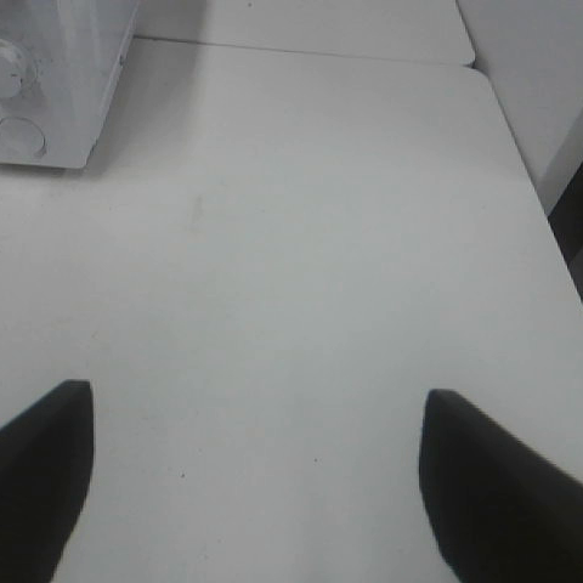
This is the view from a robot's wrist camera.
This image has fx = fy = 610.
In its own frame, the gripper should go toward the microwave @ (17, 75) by 16.6cm left and 4.6cm up.
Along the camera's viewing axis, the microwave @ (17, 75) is 42.6cm out.
